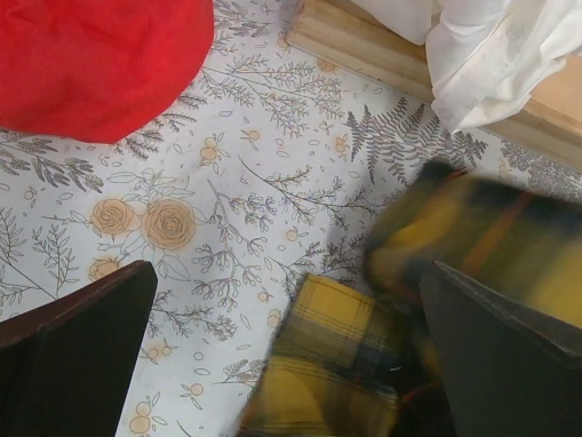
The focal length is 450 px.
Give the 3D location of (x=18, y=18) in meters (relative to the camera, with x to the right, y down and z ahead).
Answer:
(-0.184, -0.135, 0.300)

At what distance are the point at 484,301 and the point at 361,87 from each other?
345 mm

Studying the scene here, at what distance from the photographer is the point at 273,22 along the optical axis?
0.406 meters

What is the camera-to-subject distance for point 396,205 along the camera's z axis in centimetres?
37.9

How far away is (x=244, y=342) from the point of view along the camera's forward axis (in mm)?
333

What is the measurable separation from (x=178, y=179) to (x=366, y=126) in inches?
7.01

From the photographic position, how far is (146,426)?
11.82 inches

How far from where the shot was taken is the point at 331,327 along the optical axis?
33.6 cm

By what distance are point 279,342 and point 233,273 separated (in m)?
0.062

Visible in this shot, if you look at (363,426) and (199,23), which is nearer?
(363,426)

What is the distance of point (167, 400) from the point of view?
0.308m

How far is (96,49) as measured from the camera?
1.035 feet

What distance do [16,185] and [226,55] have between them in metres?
0.194

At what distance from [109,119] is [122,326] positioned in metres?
0.234

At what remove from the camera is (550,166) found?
0.472 meters

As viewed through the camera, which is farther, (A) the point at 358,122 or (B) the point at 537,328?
(A) the point at 358,122

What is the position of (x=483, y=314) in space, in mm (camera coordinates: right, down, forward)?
(45, 22, 103)

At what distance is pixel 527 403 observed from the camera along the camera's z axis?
83mm

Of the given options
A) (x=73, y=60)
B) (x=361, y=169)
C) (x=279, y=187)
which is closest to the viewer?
(x=73, y=60)

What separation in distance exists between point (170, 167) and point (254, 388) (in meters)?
0.178

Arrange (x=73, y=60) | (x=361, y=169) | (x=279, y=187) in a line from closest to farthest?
(x=73, y=60) → (x=279, y=187) → (x=361, y=169)

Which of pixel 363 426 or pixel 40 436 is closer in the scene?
pixel 40 436

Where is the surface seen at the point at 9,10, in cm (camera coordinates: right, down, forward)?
(-18.9, -14.0, 29.8)
